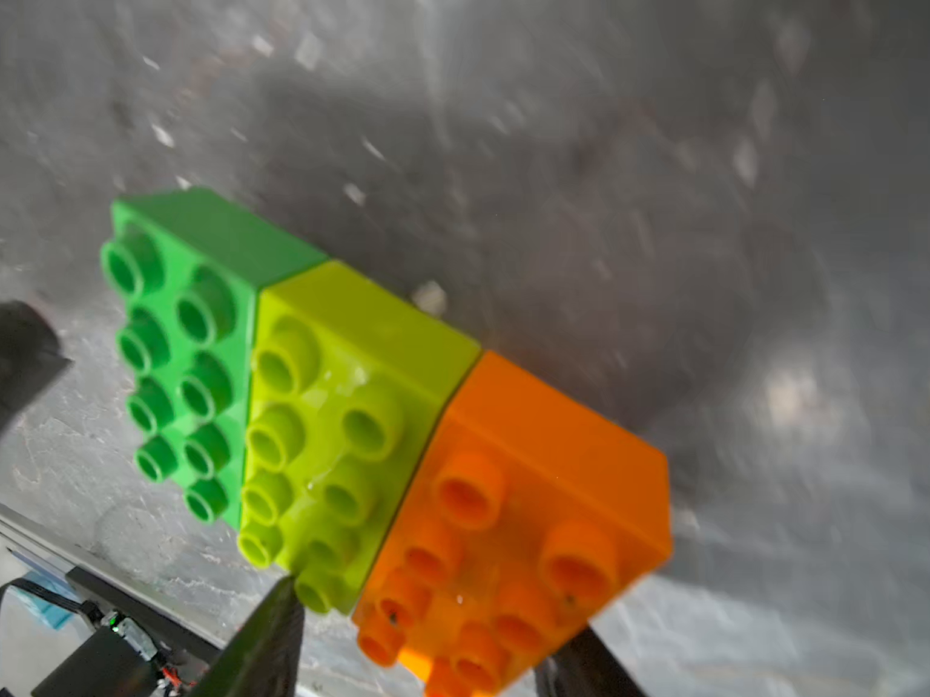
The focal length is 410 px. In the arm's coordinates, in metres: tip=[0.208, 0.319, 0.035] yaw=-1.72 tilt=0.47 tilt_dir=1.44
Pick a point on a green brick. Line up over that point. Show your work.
Green brick: at (191, 258)
Going straight down, the gripper lands at: (426, 596)
Error right in the image ≈ -0.036 m
Error up in the image ≈ 0.072 m
Image right, in the arm's axes = (cos(yaw), sin(yaw)) = (cos(-1.72), sin(-1.72)) = (-0.149, -0.989)
Image up, in the arm's axes = (-sin(yaw), cos(yaw)) = (0.989, -0.149)
Move = error right · image right + error up · image up = -0.036 · (-0.149, -0.989) + 0.072 · (0.989, -0.149) = (0.077, 0.025) m
Target = tip + move = (0.208, 0.319) + (0.077, 0.025) = (0.285, 0.344) m
Length of the move = √(0.077² + 0.025²) = 0.081 m
Lined up already (within 0.02 m)? 0.081 ≥ 0.02, so no
